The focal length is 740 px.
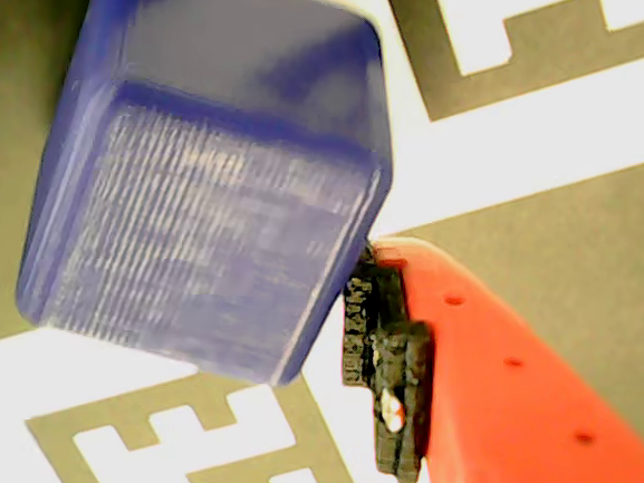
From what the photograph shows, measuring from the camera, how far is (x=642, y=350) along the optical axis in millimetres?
79

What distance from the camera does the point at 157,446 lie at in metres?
0.09

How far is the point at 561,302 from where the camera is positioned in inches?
3.00

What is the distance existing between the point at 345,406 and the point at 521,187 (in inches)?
1.31

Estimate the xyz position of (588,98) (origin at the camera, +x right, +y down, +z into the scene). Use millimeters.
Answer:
(24, -13, 65)

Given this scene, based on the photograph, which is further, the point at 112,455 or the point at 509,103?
the point at 112,455

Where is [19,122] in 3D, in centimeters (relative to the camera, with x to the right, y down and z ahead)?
(-2.9, -1.1, 6.8)

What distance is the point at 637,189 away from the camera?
6.9cm

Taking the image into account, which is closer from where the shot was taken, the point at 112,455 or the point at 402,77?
the point at 402,77

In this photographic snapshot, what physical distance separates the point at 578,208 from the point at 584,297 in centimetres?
1.1

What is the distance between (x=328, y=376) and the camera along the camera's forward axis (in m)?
0.08

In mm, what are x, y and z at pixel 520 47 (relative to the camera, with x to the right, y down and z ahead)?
(17, -17, 63)

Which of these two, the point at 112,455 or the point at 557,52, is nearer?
the point at 557,52

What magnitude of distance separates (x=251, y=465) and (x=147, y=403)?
0.61 inches

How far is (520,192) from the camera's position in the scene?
70 mm

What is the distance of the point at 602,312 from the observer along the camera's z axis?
77 millimetres

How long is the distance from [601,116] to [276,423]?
0.165 ft

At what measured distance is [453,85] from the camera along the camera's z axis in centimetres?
6.5

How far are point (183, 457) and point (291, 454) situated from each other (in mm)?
14

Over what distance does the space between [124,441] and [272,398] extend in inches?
0.80

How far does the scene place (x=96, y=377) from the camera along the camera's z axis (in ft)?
0.28
